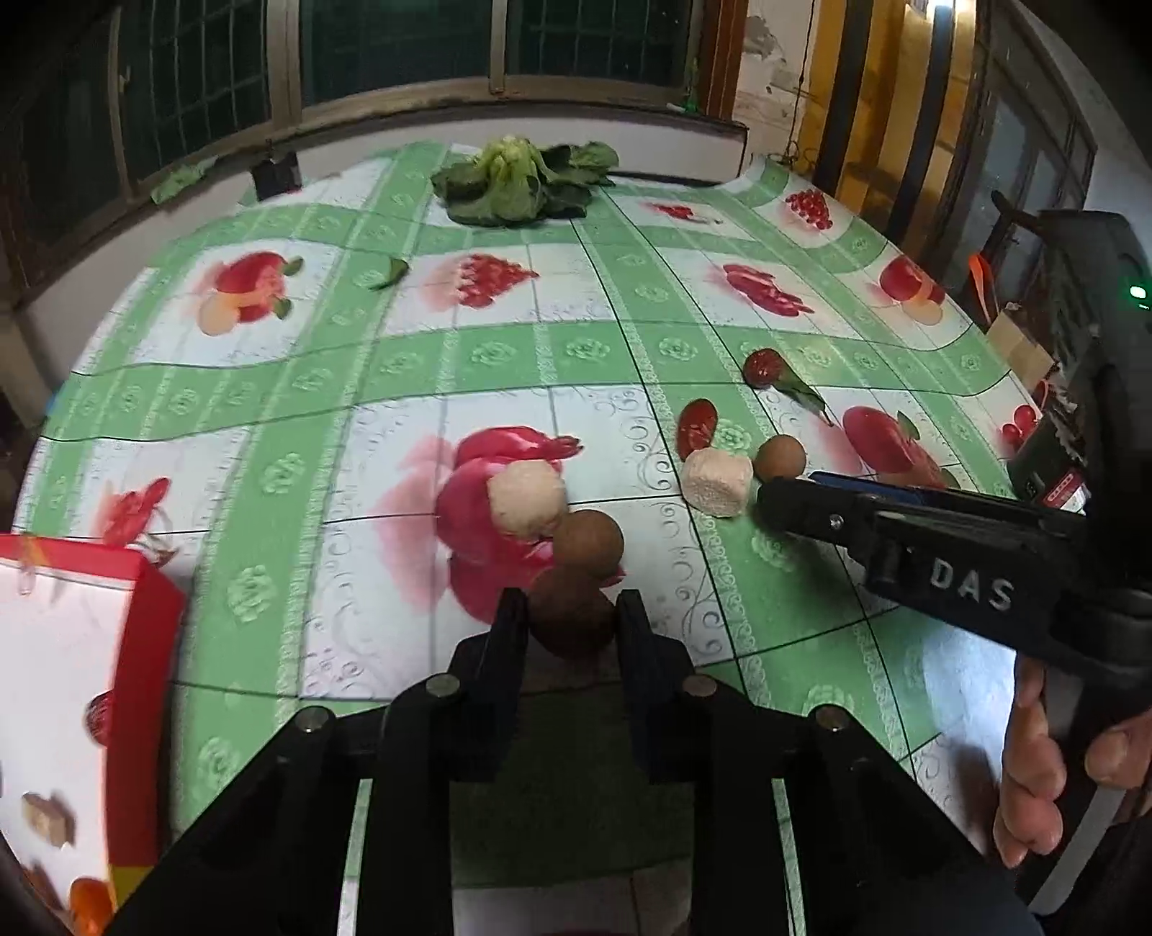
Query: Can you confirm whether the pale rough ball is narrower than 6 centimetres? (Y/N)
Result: Y
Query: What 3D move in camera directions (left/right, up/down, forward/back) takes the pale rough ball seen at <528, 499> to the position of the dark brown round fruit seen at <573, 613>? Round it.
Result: right: 1 centimetre, then down: 3 centimetres, then back: 3 centimetres
